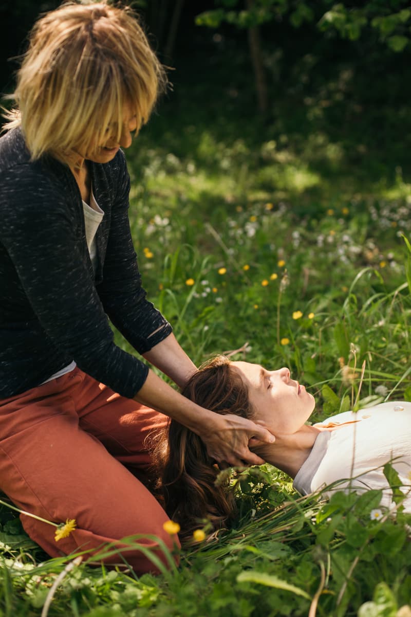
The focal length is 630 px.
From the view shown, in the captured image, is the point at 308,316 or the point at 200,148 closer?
the point at 308,316

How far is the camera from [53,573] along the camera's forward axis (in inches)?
69.7

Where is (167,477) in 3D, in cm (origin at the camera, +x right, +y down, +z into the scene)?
(-12, 55, 204)

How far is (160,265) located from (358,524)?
8.31 feet

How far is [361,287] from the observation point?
3586mm

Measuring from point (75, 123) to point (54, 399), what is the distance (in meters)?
0.89

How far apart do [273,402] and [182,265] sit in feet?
5.83

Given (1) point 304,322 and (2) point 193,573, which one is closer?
(2) point 193,573

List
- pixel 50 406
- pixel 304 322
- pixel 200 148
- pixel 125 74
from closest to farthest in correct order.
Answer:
pixel 125 74 → pixel 50 406 → pixel 304 322 → pixel 200 148

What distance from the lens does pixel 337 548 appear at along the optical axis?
179cm

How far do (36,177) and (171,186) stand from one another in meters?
5.07

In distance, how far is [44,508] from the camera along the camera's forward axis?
184 centimetres

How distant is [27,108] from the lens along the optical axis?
5.30 ft

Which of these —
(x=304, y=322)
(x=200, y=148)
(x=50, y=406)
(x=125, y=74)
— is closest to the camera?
(x=125, y=74)

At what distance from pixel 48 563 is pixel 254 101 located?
8.66 meters

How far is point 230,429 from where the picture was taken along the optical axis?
6.28ft

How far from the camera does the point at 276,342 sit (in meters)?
3.04

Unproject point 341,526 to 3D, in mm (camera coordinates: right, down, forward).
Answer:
(362, 581, 1686)

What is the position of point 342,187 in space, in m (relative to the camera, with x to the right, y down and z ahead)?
(1.44, -1.26, 6.63)

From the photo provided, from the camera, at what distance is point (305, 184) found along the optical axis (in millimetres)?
6805

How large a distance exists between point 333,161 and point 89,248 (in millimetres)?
5896

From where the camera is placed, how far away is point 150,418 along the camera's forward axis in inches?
89.2

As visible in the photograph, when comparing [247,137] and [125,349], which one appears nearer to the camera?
[125,349]
